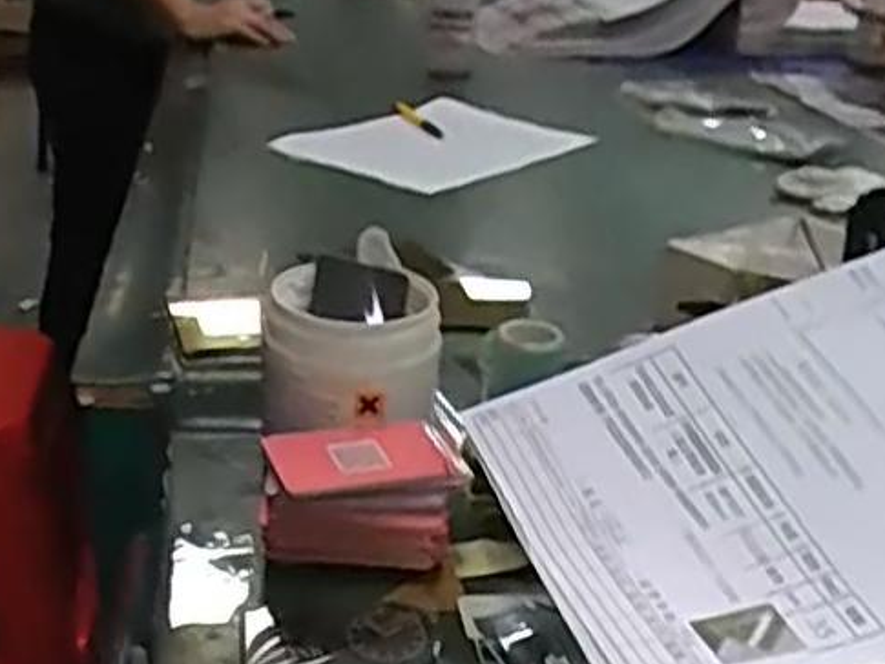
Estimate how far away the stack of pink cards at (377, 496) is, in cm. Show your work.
Endpoints: (264, 481), (468, 481)
True size ≈ 10.1 cm
Size in the image = 468 − 264 = 204 px
Focal length ≈ 1150 px
Distance from the camera = focal length × true size ÷ size in the image = 1150 × 10.1 ÷ 204 = 56.9 cm
